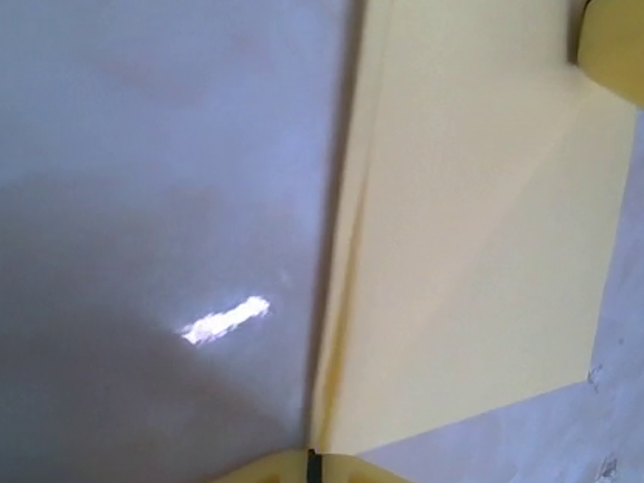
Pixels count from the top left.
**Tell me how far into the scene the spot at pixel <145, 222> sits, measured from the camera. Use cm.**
I'd estimate 7.1 centimetres.

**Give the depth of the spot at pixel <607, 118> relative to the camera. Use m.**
Close to 0.141 metres.

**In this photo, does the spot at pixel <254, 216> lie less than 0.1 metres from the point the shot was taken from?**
Yes

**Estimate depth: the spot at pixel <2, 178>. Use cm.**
Depth: 6.0 centimetres.

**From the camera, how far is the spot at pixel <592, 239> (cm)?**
14.8 centimetres from the camera.

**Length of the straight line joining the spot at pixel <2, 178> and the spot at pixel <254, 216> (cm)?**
Approximately 3.1 centimetres.

